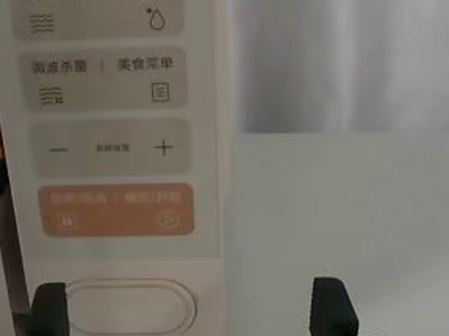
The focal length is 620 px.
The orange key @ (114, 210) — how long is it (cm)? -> I'd put the orange key @ (114, 210) at 5.9 centimetres.
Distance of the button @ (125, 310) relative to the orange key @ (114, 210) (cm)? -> Roughly 4.8 centimetres.
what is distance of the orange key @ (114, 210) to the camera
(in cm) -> 23.5 centimetres, roughly.
